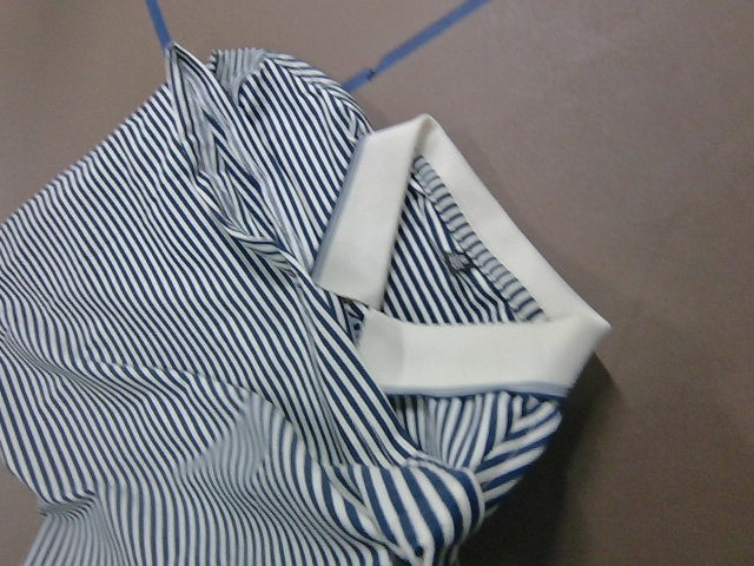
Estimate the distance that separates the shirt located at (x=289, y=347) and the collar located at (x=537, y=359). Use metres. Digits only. 0.138
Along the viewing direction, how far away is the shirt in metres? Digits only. 0.309
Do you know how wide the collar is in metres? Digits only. 0.104
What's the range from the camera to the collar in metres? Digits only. 0.247
